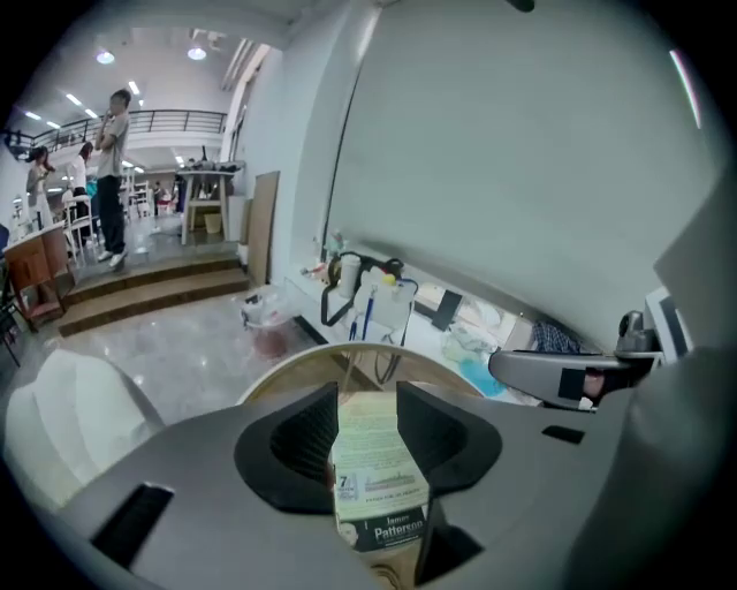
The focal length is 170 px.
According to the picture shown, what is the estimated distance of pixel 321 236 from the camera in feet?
3.688

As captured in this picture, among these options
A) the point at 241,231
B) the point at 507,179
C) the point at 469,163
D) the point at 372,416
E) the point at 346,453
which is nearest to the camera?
the point at 346,453

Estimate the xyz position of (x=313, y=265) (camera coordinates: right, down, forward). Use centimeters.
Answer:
(-34.1, -19.5, 104.2)

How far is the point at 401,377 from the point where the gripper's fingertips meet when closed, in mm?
580

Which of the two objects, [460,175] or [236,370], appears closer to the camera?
[460,175]

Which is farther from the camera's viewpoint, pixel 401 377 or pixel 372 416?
pixel 401 377

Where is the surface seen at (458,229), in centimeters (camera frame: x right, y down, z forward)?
(33.8, -25.3, 58.9)

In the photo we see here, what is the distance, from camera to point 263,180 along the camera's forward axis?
1200mm

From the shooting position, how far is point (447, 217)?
1.995 ft

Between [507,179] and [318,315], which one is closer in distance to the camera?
[507,179]

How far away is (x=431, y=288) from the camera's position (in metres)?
0.887

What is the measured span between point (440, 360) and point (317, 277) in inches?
28.49

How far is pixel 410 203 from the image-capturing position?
2.290 feet

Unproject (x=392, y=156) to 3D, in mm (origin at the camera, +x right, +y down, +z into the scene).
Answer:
(111, -679, 701)

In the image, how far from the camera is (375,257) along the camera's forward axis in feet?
2.877

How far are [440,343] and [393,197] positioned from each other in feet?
2.230

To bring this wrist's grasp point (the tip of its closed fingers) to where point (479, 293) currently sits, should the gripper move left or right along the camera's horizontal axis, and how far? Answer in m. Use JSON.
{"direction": "right", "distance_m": 0.404}

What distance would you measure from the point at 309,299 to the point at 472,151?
1.037 metres

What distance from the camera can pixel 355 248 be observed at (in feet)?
3.139

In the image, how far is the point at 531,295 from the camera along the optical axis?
1.502 ft

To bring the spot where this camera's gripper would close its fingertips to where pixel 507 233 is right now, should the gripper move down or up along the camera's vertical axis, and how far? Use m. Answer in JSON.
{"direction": "up", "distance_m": 0.270}

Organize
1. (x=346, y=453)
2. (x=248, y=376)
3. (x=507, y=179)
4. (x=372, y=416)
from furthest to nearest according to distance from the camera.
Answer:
(x=248, y=376)
(x=507, y=179)
(x=372, y=416)
(x=346, y=453)

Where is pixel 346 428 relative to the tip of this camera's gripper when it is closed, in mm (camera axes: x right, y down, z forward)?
(-45, 158, 131)

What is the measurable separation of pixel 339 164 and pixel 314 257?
63.0 cm

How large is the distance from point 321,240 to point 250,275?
3.365ft

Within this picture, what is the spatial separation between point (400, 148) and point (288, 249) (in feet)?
2.795

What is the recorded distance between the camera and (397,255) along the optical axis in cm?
79.1
